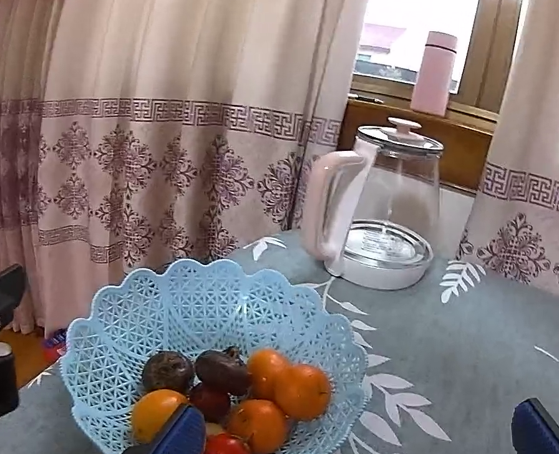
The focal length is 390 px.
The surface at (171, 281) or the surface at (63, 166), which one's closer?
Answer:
Closer: the surface at (171, 281)
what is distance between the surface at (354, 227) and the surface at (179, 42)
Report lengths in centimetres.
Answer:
My estimate is 57.9 centimeters.
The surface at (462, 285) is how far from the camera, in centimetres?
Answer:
Roughly 48.6 centimeters from the viewpoint.
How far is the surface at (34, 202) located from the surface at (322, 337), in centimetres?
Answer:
Close to 129.6 centimeters.
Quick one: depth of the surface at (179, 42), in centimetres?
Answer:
74.0 centimeters or so.
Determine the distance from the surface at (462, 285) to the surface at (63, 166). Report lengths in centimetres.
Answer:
114.9 centimeters
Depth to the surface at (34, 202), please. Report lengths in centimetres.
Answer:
It's about 118.4 centimeters away.
